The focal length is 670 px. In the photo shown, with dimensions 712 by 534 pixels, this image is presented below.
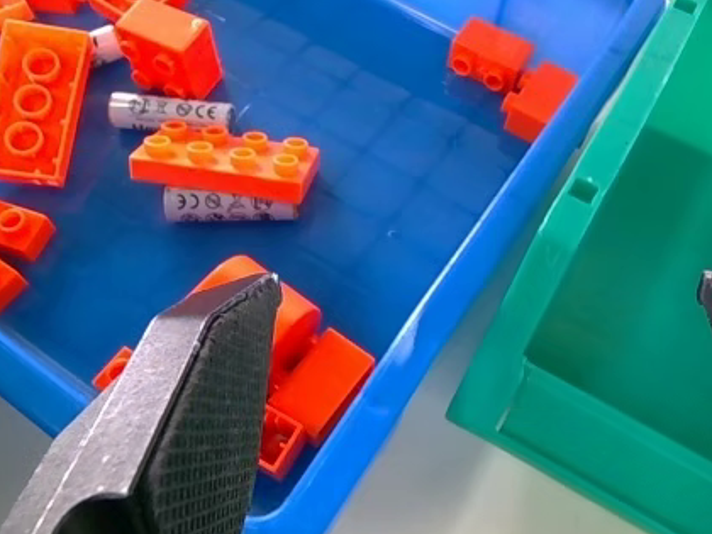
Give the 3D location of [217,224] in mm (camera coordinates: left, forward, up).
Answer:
(49, 245, 15)

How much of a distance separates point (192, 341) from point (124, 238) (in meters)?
0.18

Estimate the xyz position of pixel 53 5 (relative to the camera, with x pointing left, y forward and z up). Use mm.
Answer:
(127, 285, 110)

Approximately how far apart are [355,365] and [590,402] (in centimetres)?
7.1

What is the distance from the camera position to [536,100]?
250 millimetres

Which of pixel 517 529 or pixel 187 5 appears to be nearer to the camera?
pixel 517 529

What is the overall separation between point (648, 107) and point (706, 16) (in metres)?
0.06

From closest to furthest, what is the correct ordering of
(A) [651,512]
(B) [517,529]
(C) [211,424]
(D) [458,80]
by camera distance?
(C) [211,424] < (A) [651,512] < (B) [517,529] < (D) [458,80]

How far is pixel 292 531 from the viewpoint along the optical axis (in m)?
0.15

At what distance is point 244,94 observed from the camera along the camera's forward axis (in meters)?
0.27

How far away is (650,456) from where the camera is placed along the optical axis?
15.8 centimetres

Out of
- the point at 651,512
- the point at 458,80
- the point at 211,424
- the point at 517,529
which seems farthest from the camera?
the point at 458,80

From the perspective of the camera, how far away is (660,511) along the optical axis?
155 millimetres

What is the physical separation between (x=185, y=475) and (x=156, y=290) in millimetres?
174

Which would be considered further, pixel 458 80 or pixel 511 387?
pixel 458 80

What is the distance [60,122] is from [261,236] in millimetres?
84

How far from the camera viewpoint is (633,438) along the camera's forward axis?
159mm

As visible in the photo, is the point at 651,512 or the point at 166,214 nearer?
the point at 651,512

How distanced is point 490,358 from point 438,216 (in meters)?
0.09

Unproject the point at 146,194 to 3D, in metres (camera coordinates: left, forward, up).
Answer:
(0.076, 0.249, 0.027)

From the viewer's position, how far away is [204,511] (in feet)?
0.23

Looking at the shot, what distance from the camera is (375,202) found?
25.2cm

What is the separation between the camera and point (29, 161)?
0.24 m
